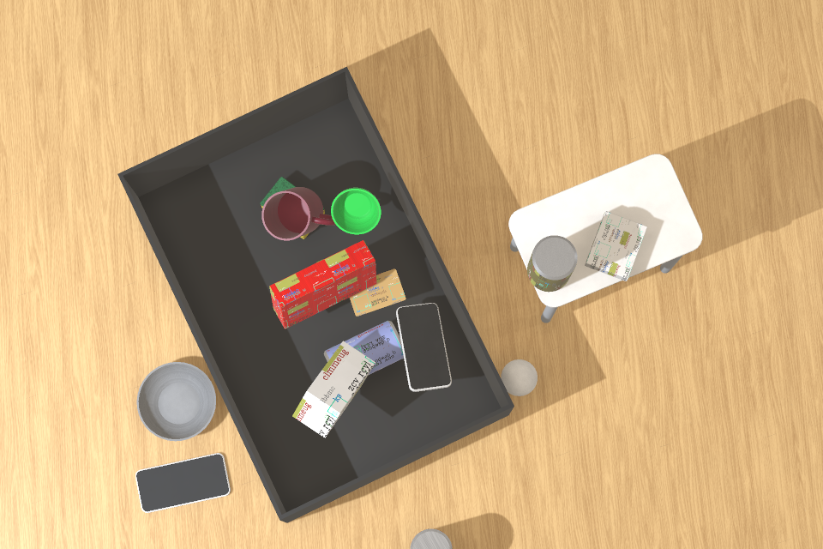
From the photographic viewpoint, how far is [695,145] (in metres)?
3.068

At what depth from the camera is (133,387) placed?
118.22 inches

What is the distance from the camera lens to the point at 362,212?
9.643 feet

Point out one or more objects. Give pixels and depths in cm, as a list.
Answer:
- bowl (356, 211): 293.9 cm
- phone (423, 346): 294.2 cm

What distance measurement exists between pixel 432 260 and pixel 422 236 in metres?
0.047

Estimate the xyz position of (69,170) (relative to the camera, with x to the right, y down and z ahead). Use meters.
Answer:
(-0.572, -0.174, 3.061)

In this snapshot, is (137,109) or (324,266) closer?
(324,266)

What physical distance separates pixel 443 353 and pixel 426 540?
0.303 m

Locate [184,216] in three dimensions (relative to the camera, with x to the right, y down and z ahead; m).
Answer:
(-0.376, -0.096, 3.045)

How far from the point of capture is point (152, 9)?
310.6cm

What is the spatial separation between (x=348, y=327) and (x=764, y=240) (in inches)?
27.71

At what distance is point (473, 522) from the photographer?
116.84 inches

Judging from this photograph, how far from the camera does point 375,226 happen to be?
2.919m

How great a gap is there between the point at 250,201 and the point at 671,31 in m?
0.765

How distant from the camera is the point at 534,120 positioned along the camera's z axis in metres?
3.074

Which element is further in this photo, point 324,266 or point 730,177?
point 730,177

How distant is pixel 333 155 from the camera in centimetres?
306.2
